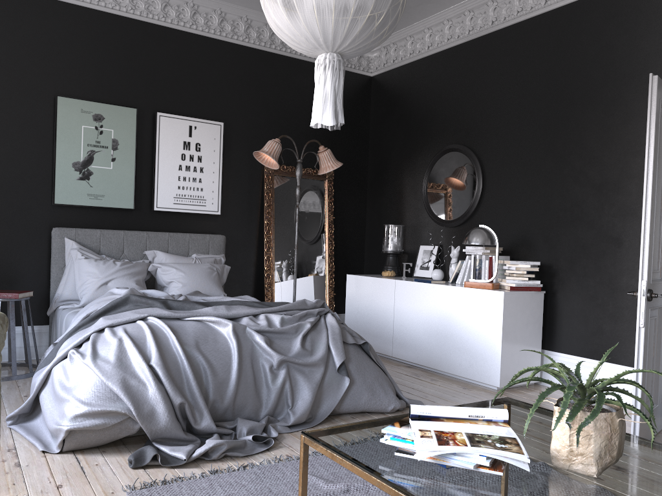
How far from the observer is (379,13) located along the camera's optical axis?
2.85 meters

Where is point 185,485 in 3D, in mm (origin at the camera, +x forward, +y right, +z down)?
(2845, -724, 1122)

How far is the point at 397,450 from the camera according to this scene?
1.76 m

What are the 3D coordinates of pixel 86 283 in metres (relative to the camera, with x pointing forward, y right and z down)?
(5.23, -2.23, 0.22)

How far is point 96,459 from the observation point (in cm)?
315

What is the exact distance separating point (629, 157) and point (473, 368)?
2.23 m

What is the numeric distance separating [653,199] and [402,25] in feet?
14.0

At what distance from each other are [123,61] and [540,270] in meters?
4.71

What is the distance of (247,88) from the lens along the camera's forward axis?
674cm

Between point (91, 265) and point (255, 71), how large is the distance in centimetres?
303

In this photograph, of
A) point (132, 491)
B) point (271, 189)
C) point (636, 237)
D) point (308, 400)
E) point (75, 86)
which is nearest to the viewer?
point (132, 491)

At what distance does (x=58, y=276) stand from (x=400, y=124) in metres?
4.30

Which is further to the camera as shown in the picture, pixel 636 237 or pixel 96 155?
pixel 96 155

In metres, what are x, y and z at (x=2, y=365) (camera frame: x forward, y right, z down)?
(5.24, -3.00, 0.97)

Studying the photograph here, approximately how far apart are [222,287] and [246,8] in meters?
3.23

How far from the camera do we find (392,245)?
271 inches

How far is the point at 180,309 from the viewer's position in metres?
4.19

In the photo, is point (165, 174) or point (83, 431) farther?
point (165, 174)

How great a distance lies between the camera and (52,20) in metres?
5.59

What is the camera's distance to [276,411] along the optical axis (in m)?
3.84

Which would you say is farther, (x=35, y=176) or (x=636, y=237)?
(x=35, y=176)

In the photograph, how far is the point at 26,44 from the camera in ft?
18.0

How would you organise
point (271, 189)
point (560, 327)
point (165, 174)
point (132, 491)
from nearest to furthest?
point (132, 491) → point (560, 327) → point (165, 174) → point (271, 189)
